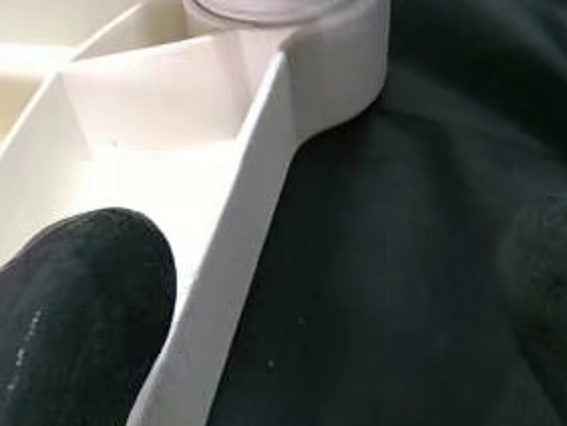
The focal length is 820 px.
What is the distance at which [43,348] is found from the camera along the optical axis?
68 millimetres

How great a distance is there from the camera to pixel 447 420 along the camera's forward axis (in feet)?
0.54

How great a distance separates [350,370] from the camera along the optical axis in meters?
0.17

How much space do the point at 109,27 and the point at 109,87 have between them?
0.02m

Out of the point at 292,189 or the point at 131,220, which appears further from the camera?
the point at 292,189

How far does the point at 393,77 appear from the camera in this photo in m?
0.23

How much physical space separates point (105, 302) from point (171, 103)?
0.13 m

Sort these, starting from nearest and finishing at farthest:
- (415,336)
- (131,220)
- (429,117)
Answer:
(131,220) < (415,336) < (429,117)

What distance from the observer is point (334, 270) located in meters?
0.19

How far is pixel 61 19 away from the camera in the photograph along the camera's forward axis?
229 millimetres

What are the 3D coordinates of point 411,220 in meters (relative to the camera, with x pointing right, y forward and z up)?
(0.031, 0.202, -0.002)

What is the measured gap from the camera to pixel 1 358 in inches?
2.58

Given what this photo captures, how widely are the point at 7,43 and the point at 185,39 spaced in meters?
0.06

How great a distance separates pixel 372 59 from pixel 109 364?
0.507ft

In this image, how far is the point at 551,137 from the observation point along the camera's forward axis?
0.714 ft

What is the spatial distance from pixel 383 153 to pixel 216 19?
5.7 cm

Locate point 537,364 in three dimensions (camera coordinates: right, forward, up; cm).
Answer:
(2.9, 9.4, -1.7)

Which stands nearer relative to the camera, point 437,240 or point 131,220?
point 131,220

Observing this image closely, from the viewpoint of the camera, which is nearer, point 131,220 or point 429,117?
point 131,220

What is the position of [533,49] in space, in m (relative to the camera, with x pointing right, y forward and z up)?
(0.073, 0.238, 0.048)

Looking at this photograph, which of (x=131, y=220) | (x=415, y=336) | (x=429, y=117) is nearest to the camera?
(x=131, y=220)

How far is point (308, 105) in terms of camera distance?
0.21 m
